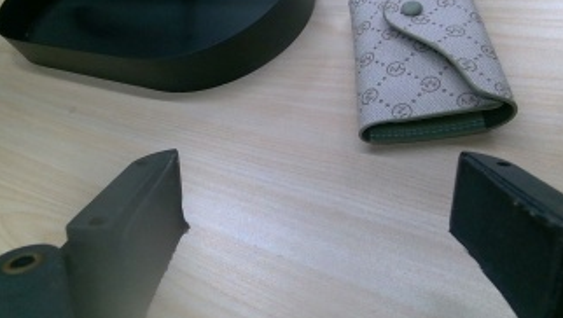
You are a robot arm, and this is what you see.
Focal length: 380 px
Prompt: Judge whether the spot at pixel (530, 2) lies more than 10 centimetres away from the camera. True or false?
Response: True

Prompt: Which one is deeper in the image, the key pouch at pixel (427, 53) or the spot at pixel (118, 168)?
Response: The spot at pixel (118, 168)

Prompt: Of the two, the spot at pixel (282, 173) and the spot at pixel (224, 105), which one is farther back?
Response: The spot at pixel (224, 105)

Prompt: Could you estimate how far the spot at pixel (32, 23) is from the camera?
Response: Approx. 35.7 centimetres

Prompt: farther from camera: the spot at pixel (270, 205) than the spot at pixel (348, 7)? True or false?
Response: False

